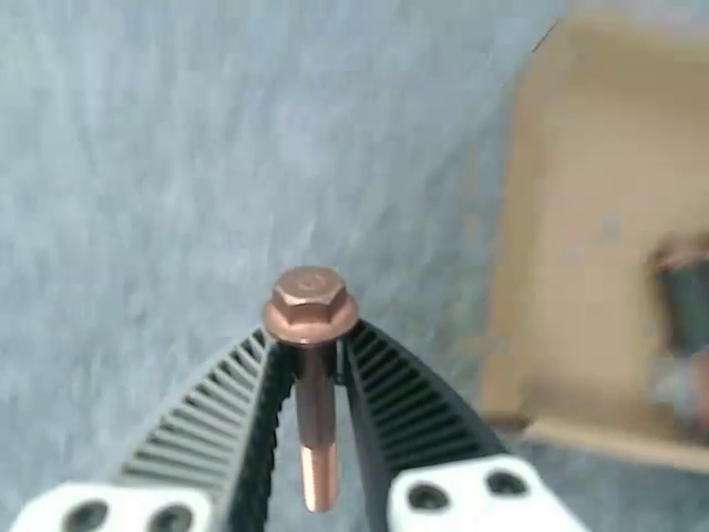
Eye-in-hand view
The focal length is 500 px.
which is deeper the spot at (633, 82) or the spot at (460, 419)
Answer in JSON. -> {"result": "spot at (633, 82)"}
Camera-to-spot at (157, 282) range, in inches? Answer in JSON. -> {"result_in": 6.5}
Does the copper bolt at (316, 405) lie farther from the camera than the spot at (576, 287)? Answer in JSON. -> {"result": false}
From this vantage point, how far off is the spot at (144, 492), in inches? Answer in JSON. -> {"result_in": 2.8}
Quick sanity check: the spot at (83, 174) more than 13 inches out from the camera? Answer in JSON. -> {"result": false}
